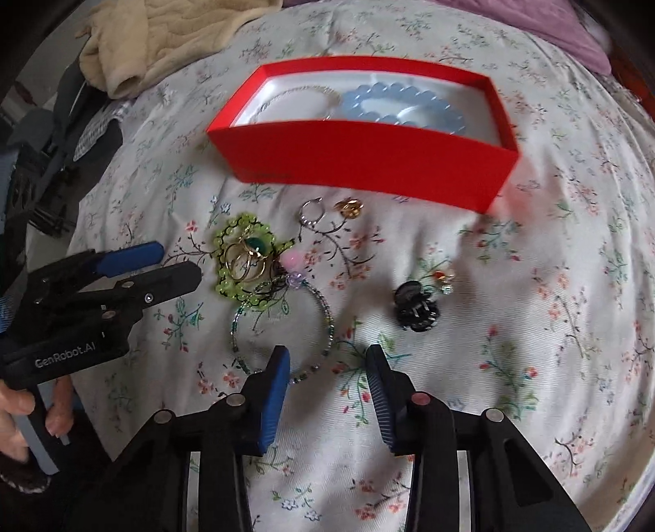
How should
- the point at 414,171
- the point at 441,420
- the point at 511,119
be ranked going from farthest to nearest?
the point at 511,119 > the point at 414,171 > the point at 441,420

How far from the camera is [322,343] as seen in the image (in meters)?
0.131

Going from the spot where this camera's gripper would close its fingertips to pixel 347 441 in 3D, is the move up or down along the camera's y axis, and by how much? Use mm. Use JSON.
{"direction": "down", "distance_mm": 42}

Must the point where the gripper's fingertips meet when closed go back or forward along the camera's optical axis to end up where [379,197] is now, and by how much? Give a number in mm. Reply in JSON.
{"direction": "forward", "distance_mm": 19}

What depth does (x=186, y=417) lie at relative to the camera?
0.225 feet

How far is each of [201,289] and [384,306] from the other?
0.118 metres

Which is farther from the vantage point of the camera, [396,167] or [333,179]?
[333,179]

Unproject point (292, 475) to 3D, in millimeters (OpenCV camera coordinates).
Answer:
(-19, 102, 109)

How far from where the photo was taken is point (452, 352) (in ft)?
0.387

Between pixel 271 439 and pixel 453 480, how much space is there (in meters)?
0.057

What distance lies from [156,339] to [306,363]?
0.113 m

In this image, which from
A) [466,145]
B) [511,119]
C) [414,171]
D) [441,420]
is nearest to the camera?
[441,420]

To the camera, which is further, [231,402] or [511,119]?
[511,119]

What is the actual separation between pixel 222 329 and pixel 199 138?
0.631 ft

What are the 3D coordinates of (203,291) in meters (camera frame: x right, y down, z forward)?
(-0.083, 0.003, 0.154)

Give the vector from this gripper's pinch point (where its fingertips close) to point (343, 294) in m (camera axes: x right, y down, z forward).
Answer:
(0.007, -0.033, 0.008)

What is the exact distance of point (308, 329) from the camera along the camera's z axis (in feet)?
0.448

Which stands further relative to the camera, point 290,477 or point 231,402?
point 290,477

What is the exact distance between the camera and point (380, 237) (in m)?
0.141

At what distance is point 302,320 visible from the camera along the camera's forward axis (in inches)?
5.47

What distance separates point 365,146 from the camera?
0.376 ft

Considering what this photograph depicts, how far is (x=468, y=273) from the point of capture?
126 mm

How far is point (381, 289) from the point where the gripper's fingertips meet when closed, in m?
0.045

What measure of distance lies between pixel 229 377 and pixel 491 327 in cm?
15.1

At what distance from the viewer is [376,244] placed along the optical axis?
0.141m

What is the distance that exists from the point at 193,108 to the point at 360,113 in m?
0.257

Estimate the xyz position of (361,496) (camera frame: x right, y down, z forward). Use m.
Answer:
(0.018, 0.111, 0.100)
